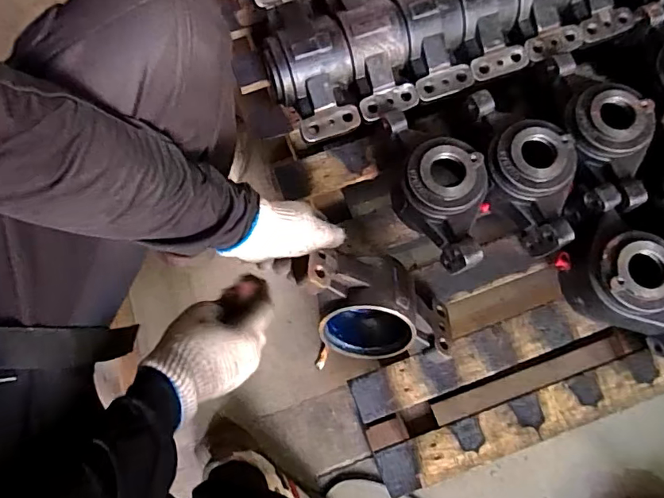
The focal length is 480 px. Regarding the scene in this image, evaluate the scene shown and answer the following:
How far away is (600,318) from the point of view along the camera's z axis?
25.48 inches

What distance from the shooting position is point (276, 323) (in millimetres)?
742

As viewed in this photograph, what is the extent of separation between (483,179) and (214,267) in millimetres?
413

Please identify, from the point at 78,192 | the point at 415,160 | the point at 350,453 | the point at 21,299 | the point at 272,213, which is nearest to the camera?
the point at 78,192

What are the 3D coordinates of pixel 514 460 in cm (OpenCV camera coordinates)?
(25.9, 30.3, 71.6)

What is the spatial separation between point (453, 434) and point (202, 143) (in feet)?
1.552

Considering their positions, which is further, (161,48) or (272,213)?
(272,213)

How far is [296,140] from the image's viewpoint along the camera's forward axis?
29.10 inches

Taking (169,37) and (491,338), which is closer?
(169,37)

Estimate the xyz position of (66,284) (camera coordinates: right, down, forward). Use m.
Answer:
(-0.226, 0.030, 0.392)

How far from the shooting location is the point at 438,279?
2.213 ft

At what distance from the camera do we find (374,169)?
2.334ft

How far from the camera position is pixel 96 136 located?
1.045 feet

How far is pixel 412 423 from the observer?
636 millimetres

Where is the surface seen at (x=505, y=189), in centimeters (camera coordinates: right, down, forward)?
(22.1, -7.7, 64.0)

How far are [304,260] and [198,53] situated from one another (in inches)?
9.15

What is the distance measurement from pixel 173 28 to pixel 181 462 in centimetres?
59.4

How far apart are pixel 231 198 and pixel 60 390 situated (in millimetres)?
210

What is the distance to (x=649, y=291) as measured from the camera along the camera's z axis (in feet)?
1.922

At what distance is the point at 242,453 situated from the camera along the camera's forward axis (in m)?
0.637

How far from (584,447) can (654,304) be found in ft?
0.877

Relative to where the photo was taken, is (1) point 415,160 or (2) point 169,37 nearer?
(2) point 169,37

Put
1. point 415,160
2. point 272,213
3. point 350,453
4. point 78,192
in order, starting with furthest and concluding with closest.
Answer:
point 350,453
point 415,160
point 272,213
point 78,192
